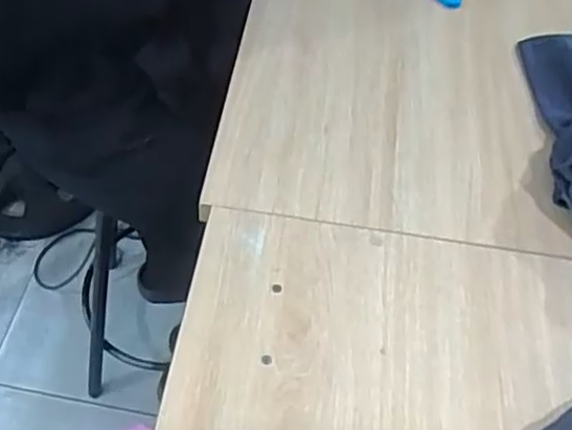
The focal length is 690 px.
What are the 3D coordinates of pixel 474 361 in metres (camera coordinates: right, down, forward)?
(0.141, 0.110, 0.571)

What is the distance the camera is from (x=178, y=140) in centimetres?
81.6

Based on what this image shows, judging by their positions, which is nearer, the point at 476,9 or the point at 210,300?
the point at 210,300

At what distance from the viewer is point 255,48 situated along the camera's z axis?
784 millimetres

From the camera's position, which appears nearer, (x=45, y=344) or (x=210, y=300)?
(x=210, y=300)

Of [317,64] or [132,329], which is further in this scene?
[132,329]

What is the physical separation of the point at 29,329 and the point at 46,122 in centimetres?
72.7

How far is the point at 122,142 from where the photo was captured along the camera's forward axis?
32.08 inches

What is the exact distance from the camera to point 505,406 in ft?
1.806

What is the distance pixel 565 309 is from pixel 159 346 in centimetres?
101.4

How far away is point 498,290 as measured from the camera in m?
0.615

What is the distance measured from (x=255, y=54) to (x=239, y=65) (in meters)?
0.025

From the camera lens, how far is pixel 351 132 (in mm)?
724

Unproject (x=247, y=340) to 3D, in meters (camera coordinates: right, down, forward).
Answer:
(-0.032, 0.098, 0.562)

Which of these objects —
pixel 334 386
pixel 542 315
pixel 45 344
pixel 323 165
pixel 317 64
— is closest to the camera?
pixel 334 386

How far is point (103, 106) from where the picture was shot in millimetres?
800

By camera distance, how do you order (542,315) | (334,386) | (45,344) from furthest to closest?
(45,344)
(542,315)
(334,386)

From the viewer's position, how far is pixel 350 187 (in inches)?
26.62

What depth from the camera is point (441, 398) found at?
55.0cm

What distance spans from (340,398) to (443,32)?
0.478 metres

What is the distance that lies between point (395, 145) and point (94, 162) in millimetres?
362

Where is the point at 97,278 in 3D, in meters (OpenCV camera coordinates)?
(-0.355, 0.120, 1.291)

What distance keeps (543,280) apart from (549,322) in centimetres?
4.0
